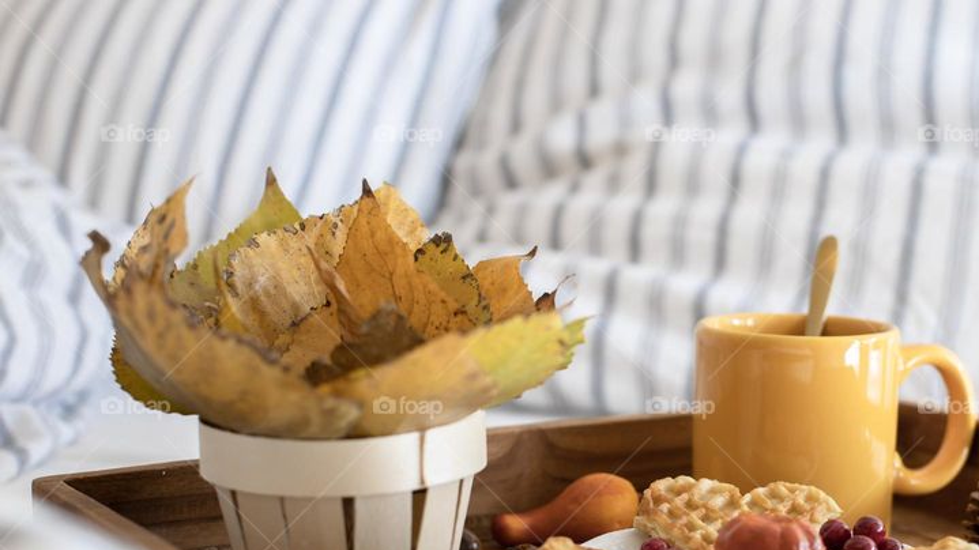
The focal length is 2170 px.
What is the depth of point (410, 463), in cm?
82.1
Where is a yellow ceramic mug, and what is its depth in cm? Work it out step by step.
Position in the image: (819, 407)
Endpoints: (696, 383), (971, 437)
Size in pixels = √((971 − 696)² + (437 − 383)²) = 280 px
Actual size ≈ 13.0 cm
Distance = focal length × actual size ÷ size in pixels = 2170 × 13.0 ÷ 280 = 100.8 cm
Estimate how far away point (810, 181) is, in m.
1.35
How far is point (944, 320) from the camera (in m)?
1.31
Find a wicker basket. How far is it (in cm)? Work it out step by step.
Position in the image: (353, 515)
Endpoints: (200, 474), (459, 537)
Size in pixels = √((459 − 200)² + (537 − 474)²) = 267 px
Actual size ≈ 10.2 cm
Distance = focal length × actual size ÷ size in pixels = 2170 × 10.2 ÷ 267 = 82.9 cm
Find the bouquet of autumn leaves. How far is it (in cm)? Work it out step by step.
Position in the image: (323, 321)
Endpoints: (106, 305), (580, 338)
Size in pixels = √((580 − 106)² + (338 − 305)²) = 475 px
Actual size ≈ 18.0 cm
Distance = focal length × actual size ÷ size in pixels = 2170 × 18.0 ÷ 475 = 82.2 cm
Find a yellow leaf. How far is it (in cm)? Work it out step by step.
Position in the image: (213, 365)
Endpoints: (87, 259), (341, 436)
Size in pixels = √((341 − 87)² + (436 − 259)²) = 310 px
Actual size ≈ 11.2 cm
Distance = focal length × actual size ÷ size in pixels = 2170 × 11.2 ÷ 310 = 78.4 cm
